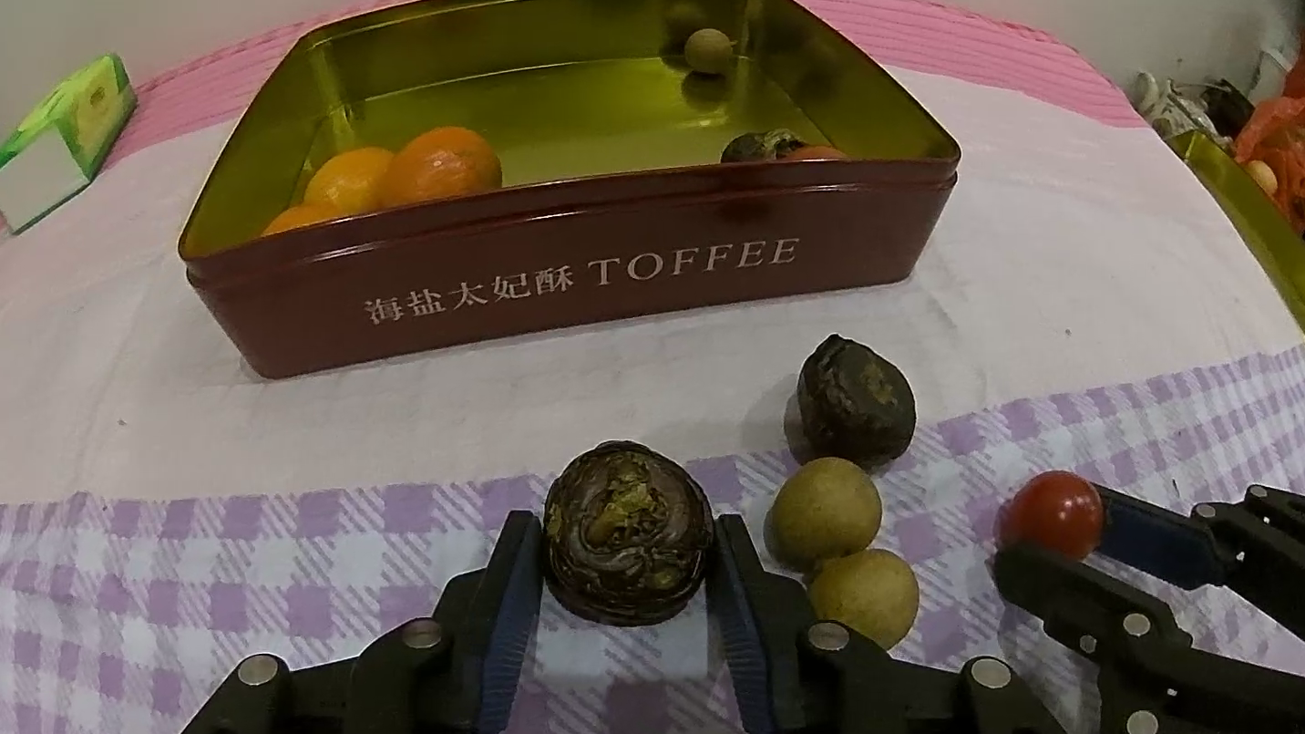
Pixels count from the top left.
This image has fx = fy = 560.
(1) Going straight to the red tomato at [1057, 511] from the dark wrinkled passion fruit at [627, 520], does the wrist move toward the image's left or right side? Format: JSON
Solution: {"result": "right"}
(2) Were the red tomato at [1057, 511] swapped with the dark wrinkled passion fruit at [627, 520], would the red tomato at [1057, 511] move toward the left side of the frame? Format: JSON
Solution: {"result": "yes"}
